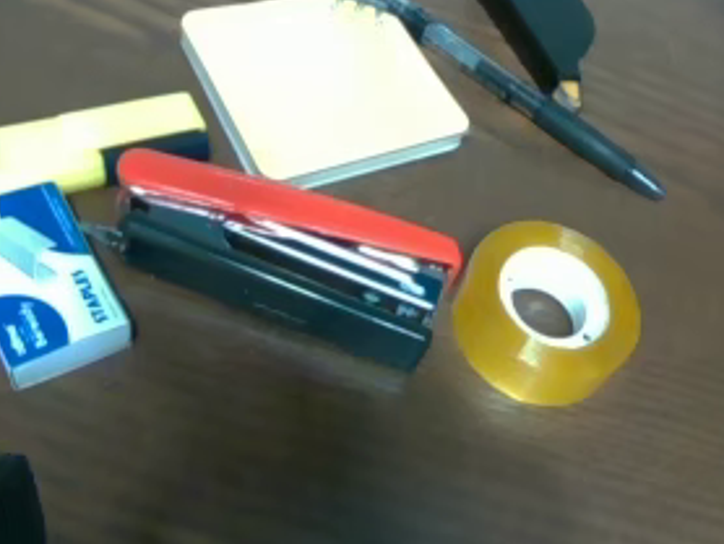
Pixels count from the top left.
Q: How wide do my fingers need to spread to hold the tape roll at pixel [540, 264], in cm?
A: roughly 5.3 cm
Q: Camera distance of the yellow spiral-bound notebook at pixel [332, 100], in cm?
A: roughly 29.4 cm
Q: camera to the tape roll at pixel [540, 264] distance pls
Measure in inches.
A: roughly 10.5 in
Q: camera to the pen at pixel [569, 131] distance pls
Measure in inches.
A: roughly 12.7 in
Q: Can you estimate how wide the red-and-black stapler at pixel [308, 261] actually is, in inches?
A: roughly 1.5 in
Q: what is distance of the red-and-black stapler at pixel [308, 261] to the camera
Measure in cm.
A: roughly 24.2 cm
